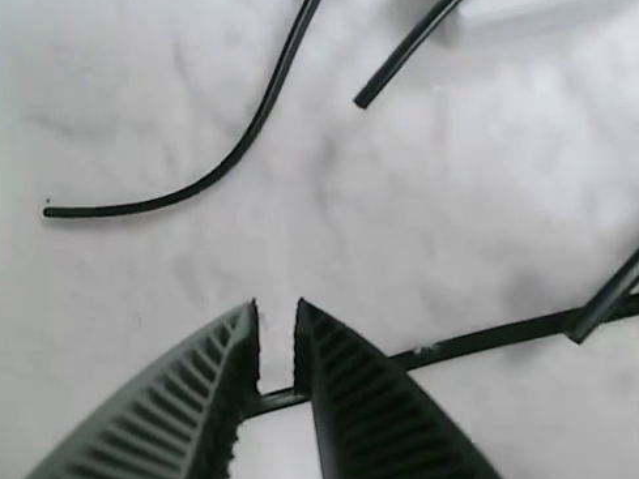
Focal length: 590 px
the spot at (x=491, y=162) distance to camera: 0.15 meters
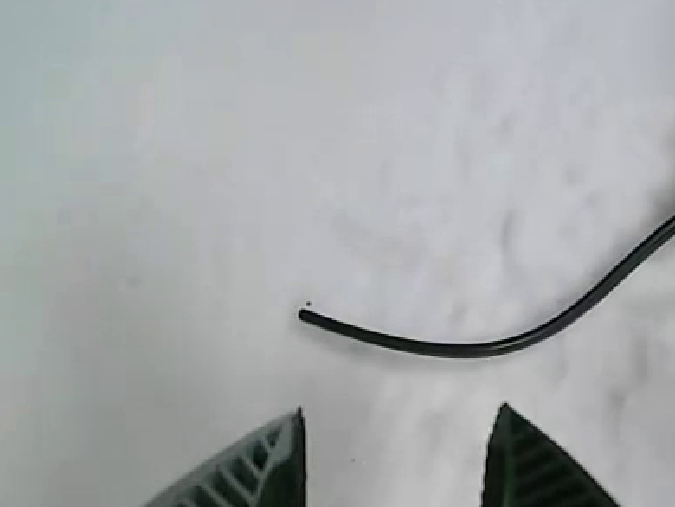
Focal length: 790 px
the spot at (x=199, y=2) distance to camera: 0.24 meters
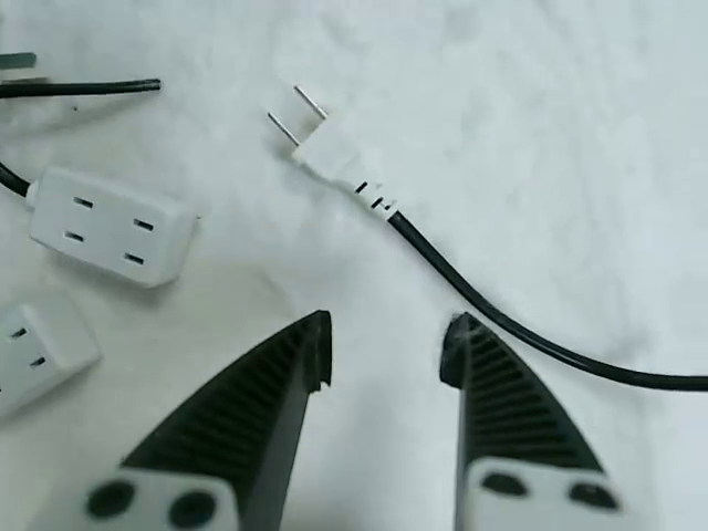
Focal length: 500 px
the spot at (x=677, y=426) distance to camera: 0.17 meters
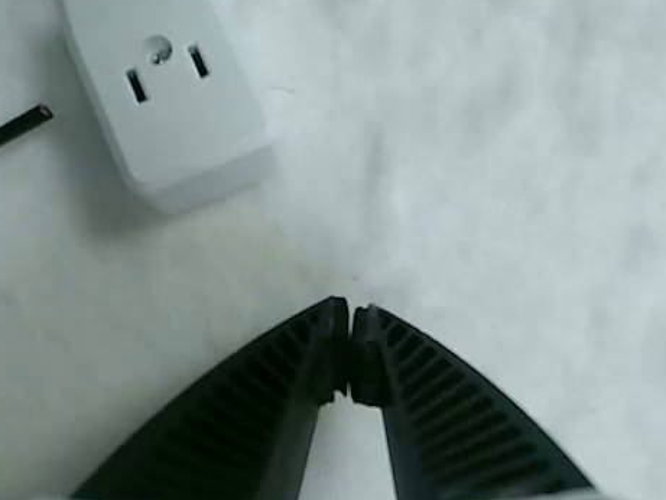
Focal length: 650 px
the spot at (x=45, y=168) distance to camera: 0.15 meters
